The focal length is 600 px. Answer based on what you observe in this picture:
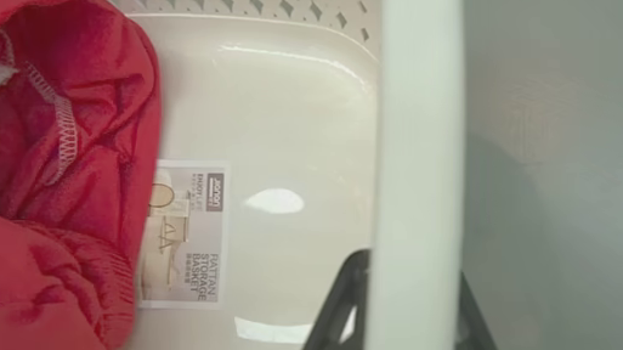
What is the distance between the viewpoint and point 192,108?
10.55 inches

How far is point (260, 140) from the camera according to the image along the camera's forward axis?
0.26 meters

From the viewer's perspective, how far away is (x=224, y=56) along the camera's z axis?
0.27 meters

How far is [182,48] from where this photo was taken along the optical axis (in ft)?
0.88

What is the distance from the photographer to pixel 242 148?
266 millimetres

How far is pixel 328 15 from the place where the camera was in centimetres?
23.8
